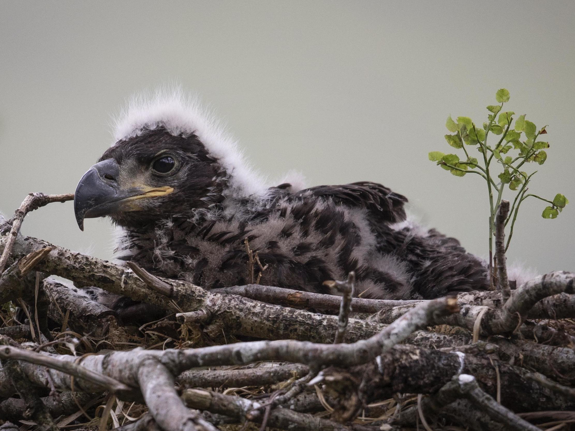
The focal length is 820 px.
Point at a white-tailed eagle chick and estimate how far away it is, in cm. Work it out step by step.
Location: (232, 204)
Endpoints: (91, 166), (485, 284)
Apparent size = √((485 - 91)² + (284 - 166)²) = 411 px
Physical size ≈ 41.5 cm
Distance from the camera = focal length × physical size / apparent size = 820 × 41.5 / 411 = 82.8 cm
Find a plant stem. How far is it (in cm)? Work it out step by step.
Location: (490, 196)
Endpoints: (492, 287), (494, 115)
Apparent size = √((494 - 492)² + (287 - 115)²) = 172 px
Physical size ≈ 15.5 cm
Distance from the camera = focal length × physical size / apparent size = 820 × 15.5 / 172 = 73.9 cm
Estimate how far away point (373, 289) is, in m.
0.782
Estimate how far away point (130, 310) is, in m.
0.756
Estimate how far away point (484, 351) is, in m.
0.591
